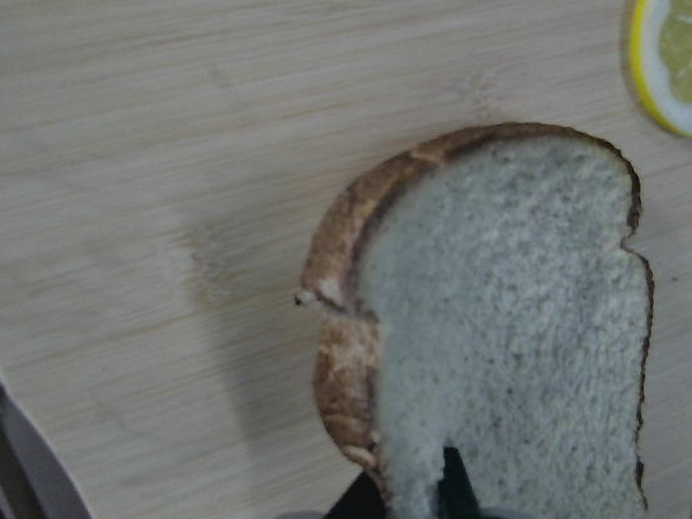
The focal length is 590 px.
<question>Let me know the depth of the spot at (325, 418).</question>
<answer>13.5 cm</answer>
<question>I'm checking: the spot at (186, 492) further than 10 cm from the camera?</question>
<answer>yes</answer>
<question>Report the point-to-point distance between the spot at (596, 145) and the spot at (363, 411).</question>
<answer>8.6 cm</answer>
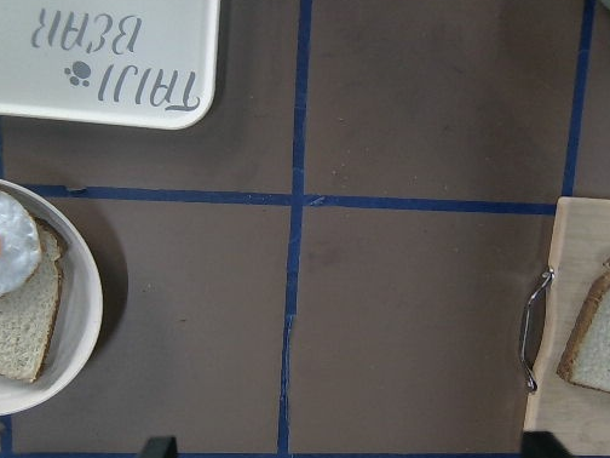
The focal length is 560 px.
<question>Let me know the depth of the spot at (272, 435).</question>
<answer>50.2 cm</answer>
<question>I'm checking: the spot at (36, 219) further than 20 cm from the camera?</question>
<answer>yes</answer>
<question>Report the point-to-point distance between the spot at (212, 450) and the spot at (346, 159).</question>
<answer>28.5 cm</answer>
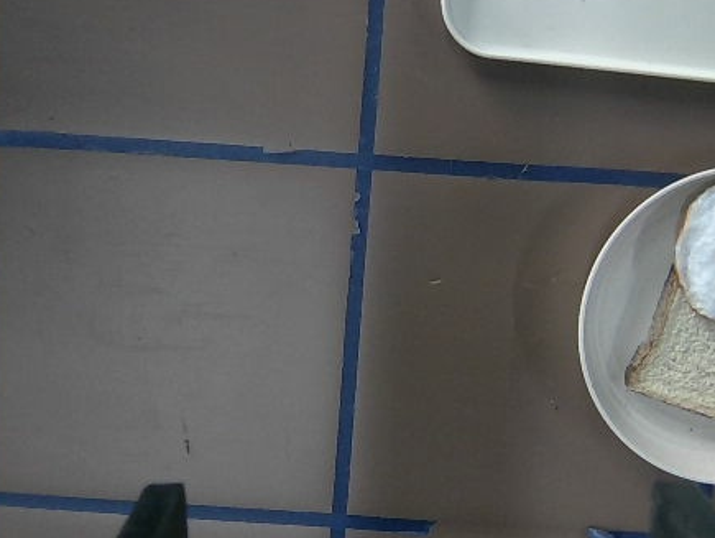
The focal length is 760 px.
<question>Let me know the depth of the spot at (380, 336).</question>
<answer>49.3 cm</answer>
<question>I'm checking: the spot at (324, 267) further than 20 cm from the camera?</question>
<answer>yes</answer>
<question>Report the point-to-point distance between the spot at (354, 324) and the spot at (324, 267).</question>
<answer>4.2 cm</answer>
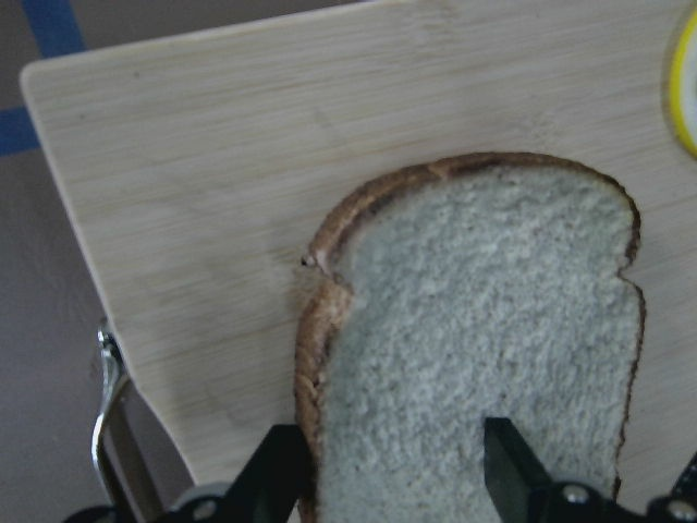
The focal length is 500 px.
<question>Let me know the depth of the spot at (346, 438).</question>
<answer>12.8 cm</answer>
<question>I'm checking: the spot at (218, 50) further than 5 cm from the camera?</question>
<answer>yes</answer>
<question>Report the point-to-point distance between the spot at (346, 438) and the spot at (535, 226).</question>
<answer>7.2 cm</answer>
